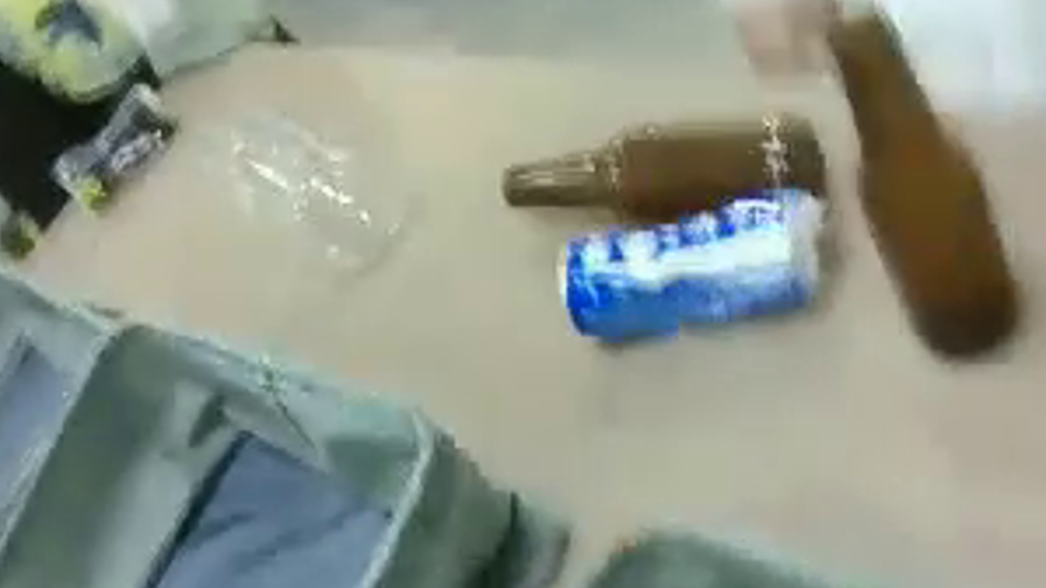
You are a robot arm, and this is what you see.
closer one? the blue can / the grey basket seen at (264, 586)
the blue can
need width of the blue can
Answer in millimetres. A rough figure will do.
53 mm
